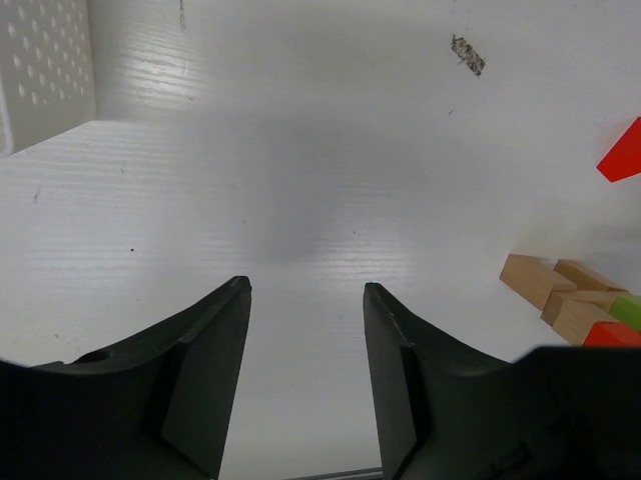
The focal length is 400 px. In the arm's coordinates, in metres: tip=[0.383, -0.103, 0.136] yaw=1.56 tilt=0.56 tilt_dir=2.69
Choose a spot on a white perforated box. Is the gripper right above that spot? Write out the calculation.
White perforated box: pixel (47, 90)
Where the gripper would land: (264, 201)
Gap right in the image ≈ -0.090 m
Gap up in the image ≈ 0.070 m
Image right, in the arm's axes = (cos(yaw), sin(yaw)) = (cos(1.56), sin(1.56)) = (0.011, 1.000)
Image up, in the arm's axes = (-sin(yaw), cos(yaw)) = (-1.000, 0.011)
Move = gap right * image right + gap up * image up = -0.090 * (0.011, 1.000) + 0.070 * (-1.000, 0.011) = (-0.071, -0.089) m
Goal = tip + move = (0.383, -0.103) + (-0.071, -0.089) = (0.312, -0.192) m
Length of the move = sqrt((-0.071)^2 + (-0.089)^2) = 0.114 m
Lined up (within 0.02 m)? 0.114 >= 0.02, so no
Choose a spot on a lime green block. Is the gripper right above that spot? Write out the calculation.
Lime green block: pixel (626, 309)
Where the gripper would land: (264, 201)
Gap right in the image ≈ 0.248 m
Gap up in the image ≈ -0.075 m
Image right, in the arm's axes = (cos(yaw), sin(yaw)) = (cos(1.56), sin(1.56)) = (0.011, 1.000)
Image up, in the arm's axes = (-sin(yaw), cos(yaw)) = (-1.000, 0.011)
Move = gap right * image right + gap up * image up = 0.248 * (0.011, 1.000) + (-0.075) * (-1.000, 0.011) = (0.078, 0.247) m
Goal = tip + move = (0.383, -0.103) + (0.078, 0.247) = (0.461, 0.144) m
Length of the move = sqrt(0.078^2 + 0.247^2) = 0.259 m
Lined up (within 0.02 m)? 0.259 >= 0.02, so no
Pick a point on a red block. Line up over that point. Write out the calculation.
Red block: pixel (622, 164)
Where the gripper would land: (264, 201)
Gap right in the image ≈ 0.279 m
Gap up in the image ≈ 0.017 m
Image right, in the arm's axes = (cos(yaw), sin(yaw)) = (cos(1.56), sin(1.56)) = (0.011, 1.000)
Image up, in the arm's axes = (-sin(yaw), cos(yaw)) = (-1.000, 0.011)
Move = gap right * image right + gap up * image up = 0.279 * (0.011, 1.000) + 0.017 * (-1.000, 0.011) = (-0.014, 0.279) m
Goal = tip + move = (0.383, -0.103) + (-0.014, 0.279) = (0.369, 0.176) m
Length of the move = sqrt((-0.014)^2 + 0.279^2) = 0.279 m
Lined up before moving (within 0.02 m)? 0.279 >= 0.02, so no
